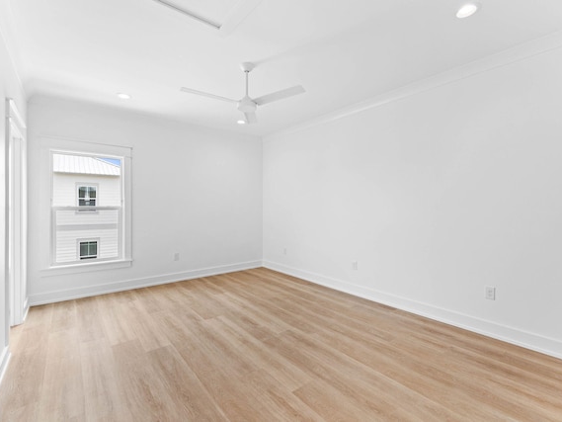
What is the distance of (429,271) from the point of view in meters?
3.27

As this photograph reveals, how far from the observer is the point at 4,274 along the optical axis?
7.73 feet

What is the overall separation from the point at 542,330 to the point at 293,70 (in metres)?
3.49

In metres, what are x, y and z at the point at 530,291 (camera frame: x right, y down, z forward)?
(2.34, 0.75, 2.54)

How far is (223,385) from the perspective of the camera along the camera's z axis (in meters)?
2.05

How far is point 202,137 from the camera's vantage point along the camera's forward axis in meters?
5.19

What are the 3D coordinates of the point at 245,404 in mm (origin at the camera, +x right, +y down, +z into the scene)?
(-236, 1294, 1849)

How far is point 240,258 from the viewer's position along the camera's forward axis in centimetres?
566

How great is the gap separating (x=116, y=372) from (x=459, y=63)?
4322mm

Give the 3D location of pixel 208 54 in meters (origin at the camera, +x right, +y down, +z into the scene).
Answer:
(-0.70, -1.52, 2.70)

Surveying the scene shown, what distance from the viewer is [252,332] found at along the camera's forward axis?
9.54ft

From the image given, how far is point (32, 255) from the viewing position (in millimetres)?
3743

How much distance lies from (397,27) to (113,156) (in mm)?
4192

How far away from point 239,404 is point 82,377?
1.31 m

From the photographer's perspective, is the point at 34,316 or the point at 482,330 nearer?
the point at 482,330

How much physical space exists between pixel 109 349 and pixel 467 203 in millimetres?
3880

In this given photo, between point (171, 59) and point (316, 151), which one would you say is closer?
point (171, 59)

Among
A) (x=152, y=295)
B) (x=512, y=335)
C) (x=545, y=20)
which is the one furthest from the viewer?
(x=152, y=295)

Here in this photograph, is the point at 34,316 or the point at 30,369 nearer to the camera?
the point at 30,369

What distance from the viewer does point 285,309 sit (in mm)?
3527

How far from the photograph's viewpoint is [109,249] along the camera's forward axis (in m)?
4.43

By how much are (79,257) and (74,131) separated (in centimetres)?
183

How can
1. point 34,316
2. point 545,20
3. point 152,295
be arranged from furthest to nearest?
point 152,295
point 34,316
point 545,20
